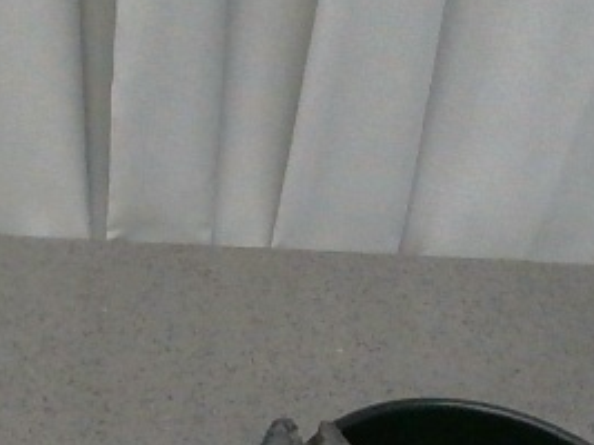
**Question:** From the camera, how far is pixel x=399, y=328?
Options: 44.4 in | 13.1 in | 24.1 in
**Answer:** 24.1 in

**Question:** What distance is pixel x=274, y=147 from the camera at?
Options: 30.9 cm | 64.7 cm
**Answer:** 64.7 cm

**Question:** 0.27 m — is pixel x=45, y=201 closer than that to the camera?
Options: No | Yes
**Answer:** No

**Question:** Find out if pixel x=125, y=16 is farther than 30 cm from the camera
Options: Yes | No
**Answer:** Yes

